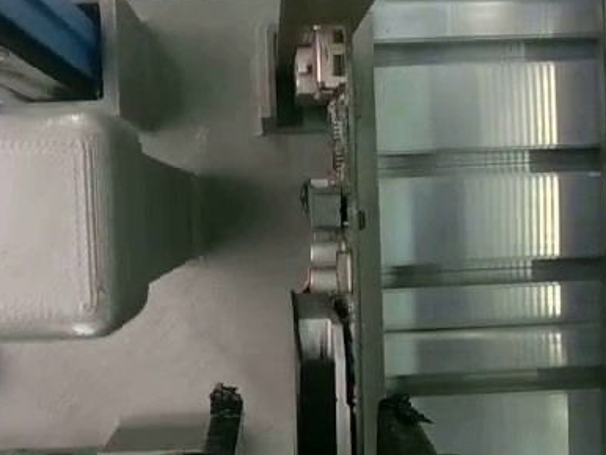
Question: distance from camera to the gpu at (322, 438) (inches)?
Answer: 5.7 inches

Question: I want to know how far the spot at (399, 163) is from the camera. Measure in inches.
Answer: 8.7 inches

Question: how about the spot at (266, 364), is it farther than 7 inches from the camera
Answer: Yes

